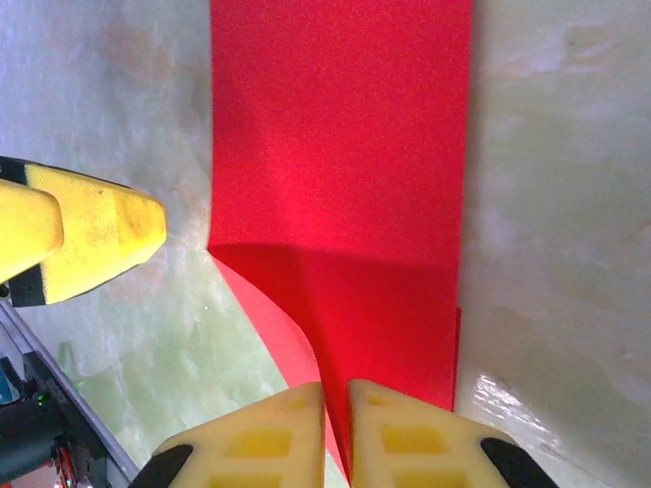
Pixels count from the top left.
* **shallower of pixel [84, 223] and pixel [341, 313]:** pixel [341, 313]
* **pixel [395, 429] observed depth (millimetres):** 70
* **pixel [395, 429] → pixel [315, 148] length (millimetres):** 89
* **pixel [25, 26] behind pixel [315, 148] (depth) (millimetres):** 192
* **closer to viewer pixel [169, 432] vs pixel [477, 326]:** pixel [477, 326]
